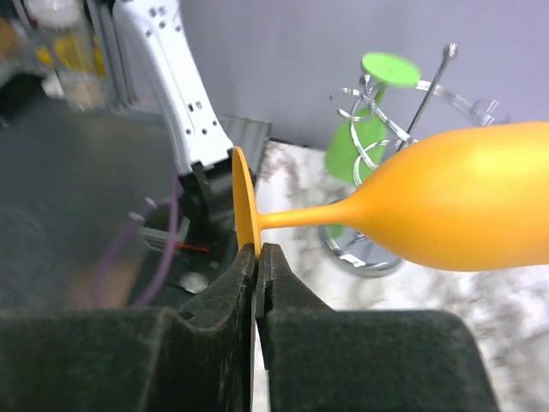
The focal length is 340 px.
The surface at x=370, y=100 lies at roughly 33.6 cm from the camera.
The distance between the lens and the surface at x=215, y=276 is 46.1 cm.
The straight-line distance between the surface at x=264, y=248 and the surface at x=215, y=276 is 34.6 cm.
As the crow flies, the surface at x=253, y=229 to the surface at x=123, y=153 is 52.5 cm.
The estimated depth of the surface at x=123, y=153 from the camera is 58.9 cm.
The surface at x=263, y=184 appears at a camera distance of 59.3 cm.
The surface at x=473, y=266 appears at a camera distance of 16.9 cm.
